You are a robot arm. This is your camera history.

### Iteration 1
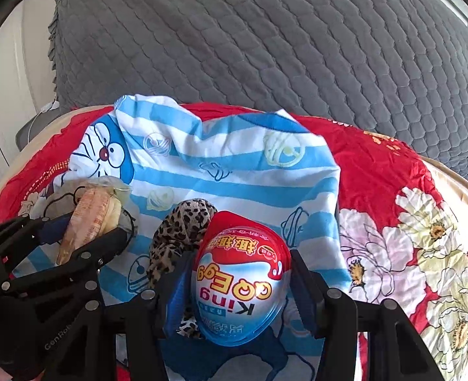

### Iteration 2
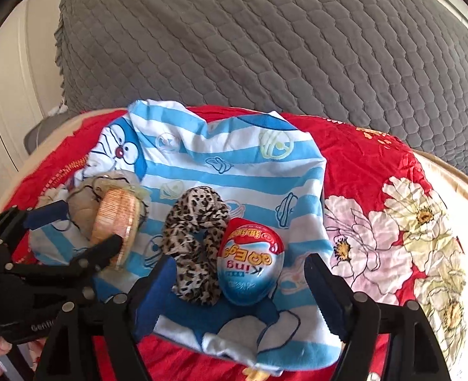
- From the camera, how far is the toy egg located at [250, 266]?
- It's roughly 13.3 cm from the lens.
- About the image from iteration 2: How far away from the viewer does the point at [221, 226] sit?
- About 18.0 cm from the camera.
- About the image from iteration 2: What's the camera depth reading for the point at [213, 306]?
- Somewhere near 14.7 cm.
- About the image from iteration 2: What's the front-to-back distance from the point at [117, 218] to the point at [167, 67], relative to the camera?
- by 26.3 cm
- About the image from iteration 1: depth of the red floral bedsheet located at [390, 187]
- Maybe 21.0 cm.
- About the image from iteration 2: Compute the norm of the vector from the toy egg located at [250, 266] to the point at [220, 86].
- Approximately 44.0 cm.
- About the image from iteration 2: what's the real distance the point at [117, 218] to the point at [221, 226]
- Close to 10.1 cm.
